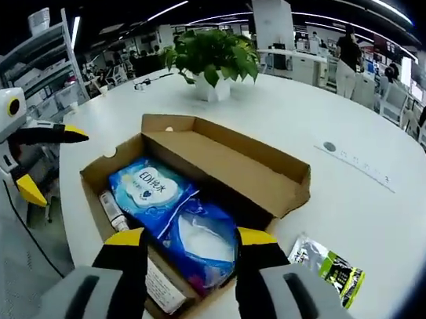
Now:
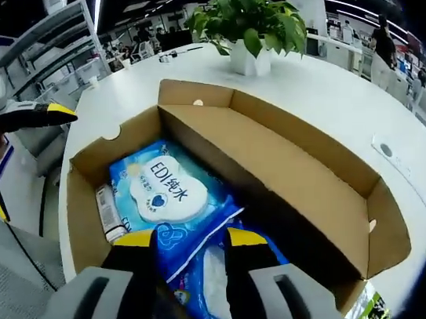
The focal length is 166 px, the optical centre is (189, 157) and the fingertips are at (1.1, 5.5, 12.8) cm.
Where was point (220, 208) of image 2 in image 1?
[185, 192]
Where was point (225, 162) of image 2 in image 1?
[188, 167]
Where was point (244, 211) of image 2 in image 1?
[199, 192]
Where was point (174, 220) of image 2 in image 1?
[158, 203]
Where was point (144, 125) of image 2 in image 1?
[132, 146]
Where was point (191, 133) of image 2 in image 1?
[165, 151]
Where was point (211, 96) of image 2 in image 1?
[179, 124]
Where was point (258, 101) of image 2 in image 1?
[213, 125]
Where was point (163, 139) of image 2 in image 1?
[145, 156]
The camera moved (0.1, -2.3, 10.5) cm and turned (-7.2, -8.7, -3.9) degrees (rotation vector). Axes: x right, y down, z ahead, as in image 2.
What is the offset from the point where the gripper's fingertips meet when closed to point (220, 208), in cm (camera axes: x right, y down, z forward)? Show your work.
Match in image 1: (185, 192)
Lens distortion: small
Without the rotation = (185, 192) rotated by (7.2, 8.7, 3.9) degrees = (209, 171)
Shift in y = 171 - 208 = -37 px
Pixels from centre = 171 - 157 = 14 px
Depth = (focal length * move down - pixels from centre * move ahead) / shift = (166 * (-2.3) - 14 * 10.5) / (-37) = (-381.8 - 147) / (-37) = -528.8 / (-37) = 14.3 cm
Right of the camera: about 2.8 cm
Down from the camera: about 4.6 cm
From the fingertips = (right, down, depth) - fingertips = (2.8, 4.6, 14.3) - (1.1, 5.5, 12.8) = (1.7, -0.9, 1.5) cm
If I closed now, would that point be between the fingertips? no
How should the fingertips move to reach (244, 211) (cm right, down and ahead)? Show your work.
Match in image 1: (199, 192)
Lens distortion: too large to triangulate
Depth by eye: about 13.3 cm
Right of the camera: about 4.7 cm
Down from the camera: about 4.6 cm
From the fingertips = (right, down, depth) - fingertips = (4.7, 4.6, 13.3) - (1.1, 5.5, 12.8) = (3.6, -0.9, 0.5) cm
If I closed now, would that point be between the fingertips? maybe
